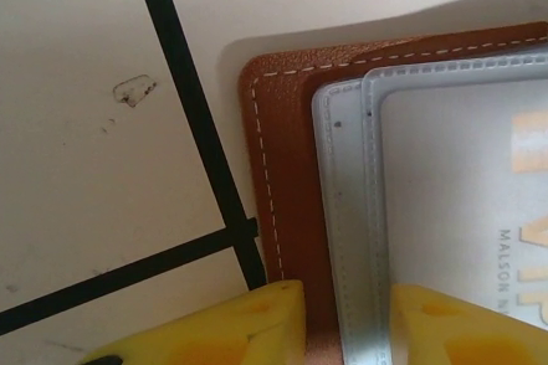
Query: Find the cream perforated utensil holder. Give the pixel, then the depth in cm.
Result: Cream perforated utensil holder not visible.
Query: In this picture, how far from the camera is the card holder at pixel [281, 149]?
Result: Approx. 8.4 centimetres.
